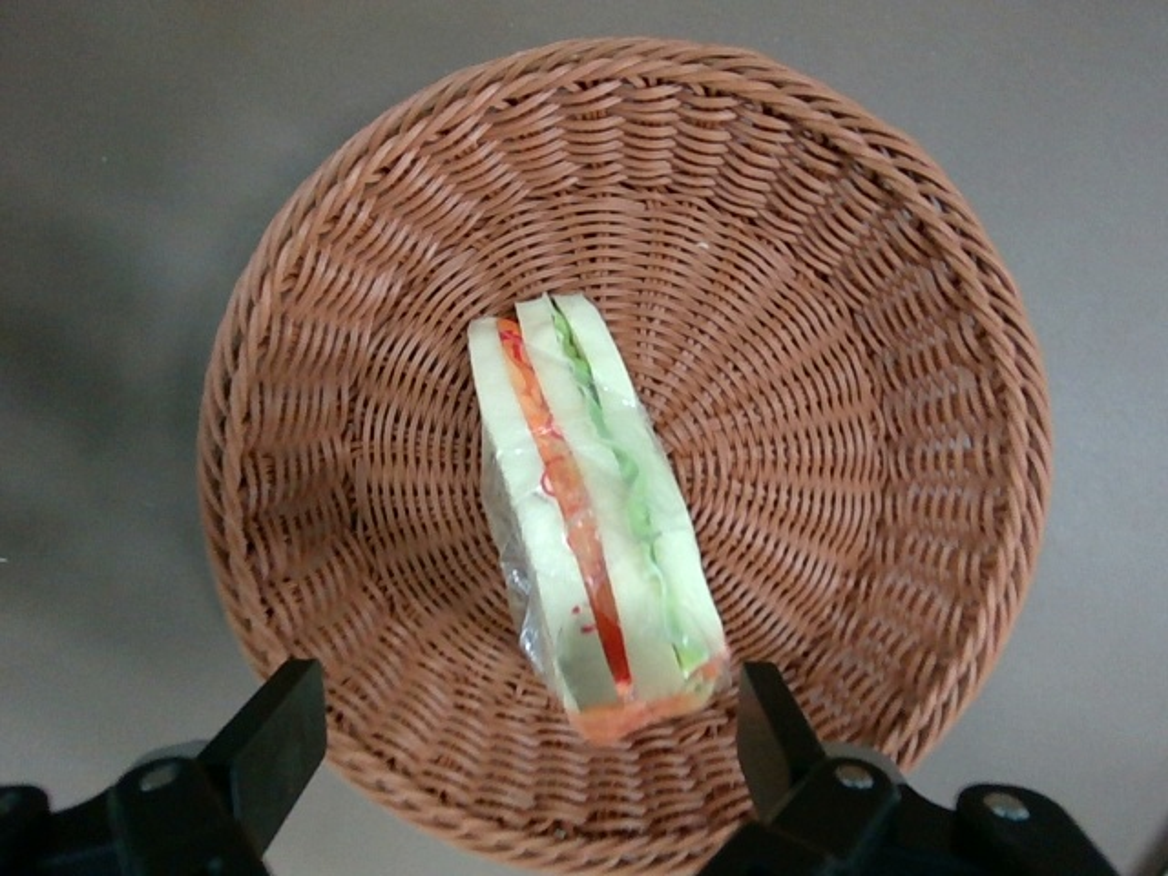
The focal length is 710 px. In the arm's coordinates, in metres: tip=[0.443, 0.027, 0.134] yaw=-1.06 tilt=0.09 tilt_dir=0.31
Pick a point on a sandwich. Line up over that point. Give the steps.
Sandwich: at (584, 531)
Spot straight below the gripper: (540, 639)
Error right in the picture ≈ 0.012 m
Error up in the picture ≈ 0.027 m
Picture right, in the arm's axes = (cos(yaw), sin(yaw)) = (cos(-1.06), sin(-1.06)) = (0.489, -0.872)
Picture up, in the arm's axes = (-sin(yaw), cos(yaw)) = (0.872, 0.489)
Move = error right × picture right + error up × picture up = 0.012 × (0.489, -0.872) + 0.027 × (0.872, 0.489) = (0.029, 0.003) m
New position = tip + move = (0.443, 0.027) + (0.029, 0.003) = (0.472, 0.030) m
Length of the move = √(0.029² + 0.003²) = 0.029 m
Lined up already (within 0.02 m)? 0.029 ≥ 0.02, so no
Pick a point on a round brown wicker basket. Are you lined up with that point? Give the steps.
Round brown wicker basket: at (858, 364)
Spot straight below the gripper: (540, 639)
Error right in the picture ≈ 0.122 m
Error up in the picture ≈ 0.076 m
Picture right, in the arm's axes = (cos(yaw), sin(yaw)) = (cos(-1.06), sin(-1.06)) = (0.489, -0.872)
Picture up, in the arm's axes = (-sin(yaw), cos(yaw)) = (0.872, 0.489)
Move = error right × picture right + error up × picture up = 0.122 × (0.489, -0.872) + 0.076 × (0.872, 0.489) = (0.126, -0.069) m
New position = tip + move = (0.443, 0.027) + (0.126, -0.069) = (0.569, -0.042) m
Length of the move = √(0.126² + (-0.069)²) = 0.144 m
Lined up (within 0.02 m)? 0.144 ≥ 0.02, so no
